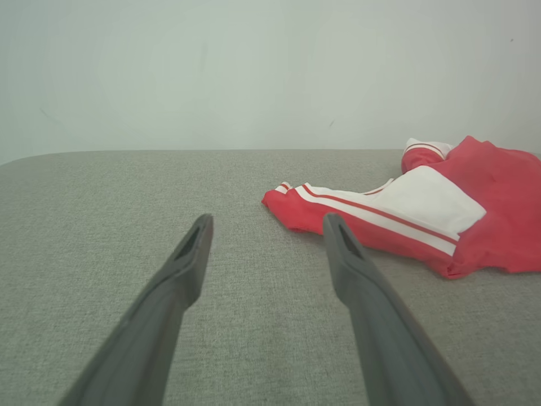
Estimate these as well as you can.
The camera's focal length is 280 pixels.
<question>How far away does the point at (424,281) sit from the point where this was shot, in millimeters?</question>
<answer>roughly 222 mm</answer>
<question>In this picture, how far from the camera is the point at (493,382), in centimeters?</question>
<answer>roughly 16.6 cm</answer>
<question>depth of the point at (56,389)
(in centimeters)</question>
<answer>roughly 14.4 cm</answer>
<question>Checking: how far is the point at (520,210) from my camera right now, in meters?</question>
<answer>roughly 0.277 m</answer>
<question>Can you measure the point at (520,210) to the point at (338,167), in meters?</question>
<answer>roughly 0.208 m</answer>
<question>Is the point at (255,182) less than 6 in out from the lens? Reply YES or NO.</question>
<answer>NO</answer>
